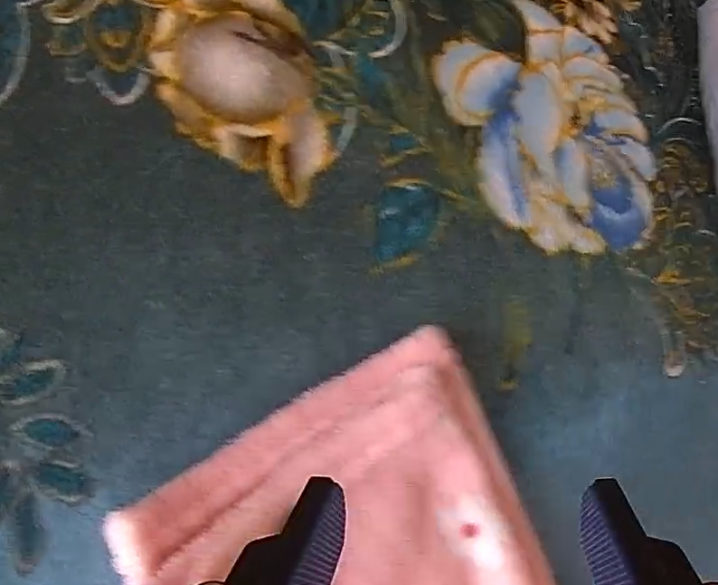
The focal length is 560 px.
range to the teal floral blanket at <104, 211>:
201 millimeters
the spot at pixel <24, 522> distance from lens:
158 millimeters
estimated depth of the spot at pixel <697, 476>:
331 millimeters
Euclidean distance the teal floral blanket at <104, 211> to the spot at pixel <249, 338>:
78 millimeters
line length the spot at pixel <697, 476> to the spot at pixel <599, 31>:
364 millimeters
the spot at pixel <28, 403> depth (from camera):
170 millimeters
